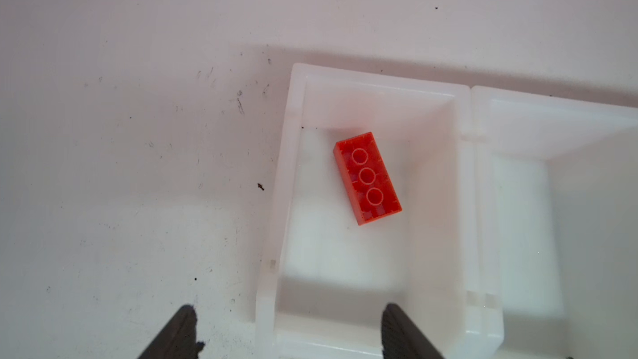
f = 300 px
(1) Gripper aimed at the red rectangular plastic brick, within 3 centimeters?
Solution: No
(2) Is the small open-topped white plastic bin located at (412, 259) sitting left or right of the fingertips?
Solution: From what I can see, right.
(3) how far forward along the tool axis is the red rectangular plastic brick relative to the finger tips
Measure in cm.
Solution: About 14.8 centimeters along the axis.
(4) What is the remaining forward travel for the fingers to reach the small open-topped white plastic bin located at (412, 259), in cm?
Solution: Close to 11.5 centimeters.
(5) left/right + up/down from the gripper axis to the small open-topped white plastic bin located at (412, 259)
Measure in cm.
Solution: The gripper should go 10.0 centimeters to the right and 9.0 centimeters down.
